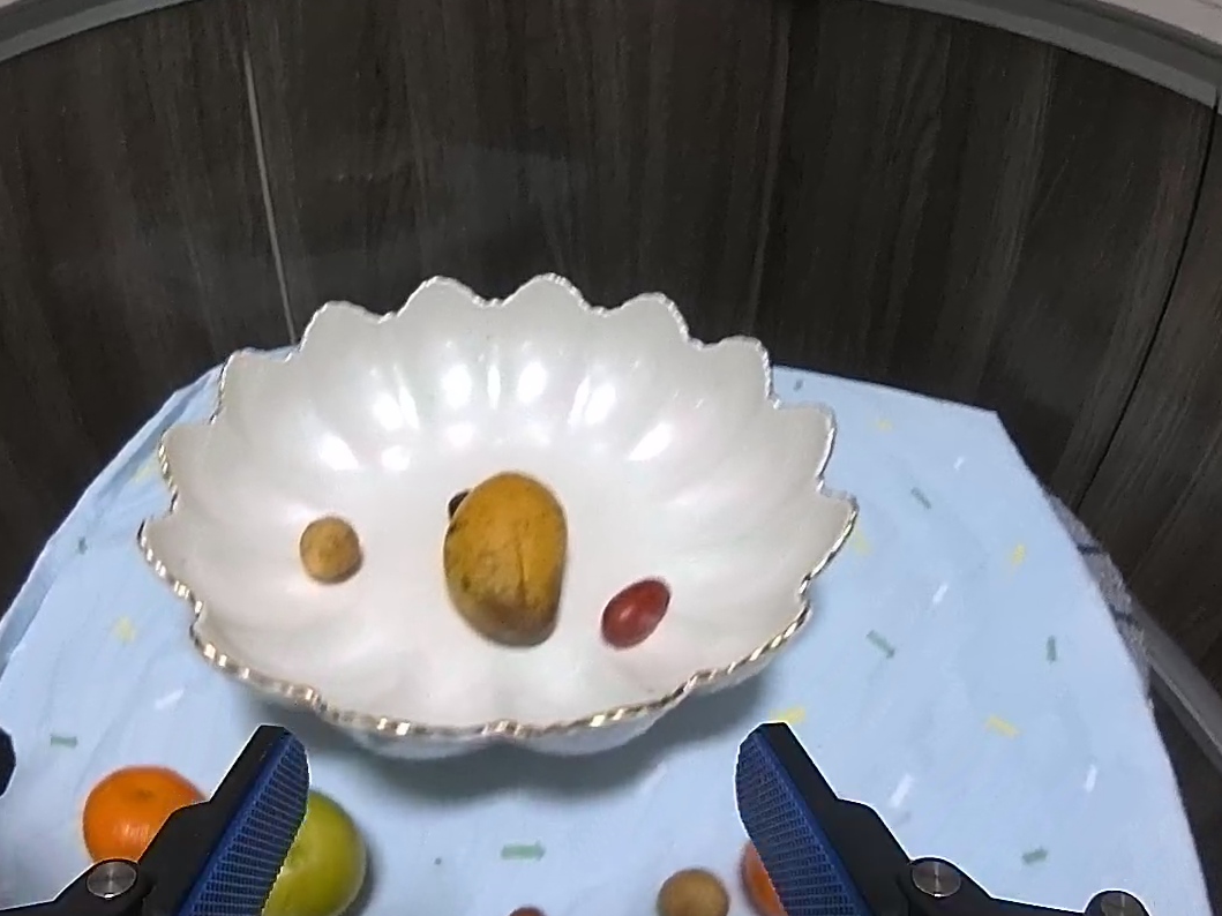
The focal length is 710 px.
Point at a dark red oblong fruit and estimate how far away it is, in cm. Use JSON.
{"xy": [641, 605], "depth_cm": 27.0}
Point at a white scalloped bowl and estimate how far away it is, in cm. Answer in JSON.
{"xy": [667, 449], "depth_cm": 34.8}
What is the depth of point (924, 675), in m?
0.261
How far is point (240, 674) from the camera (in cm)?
19.4
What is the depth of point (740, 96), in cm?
50.0
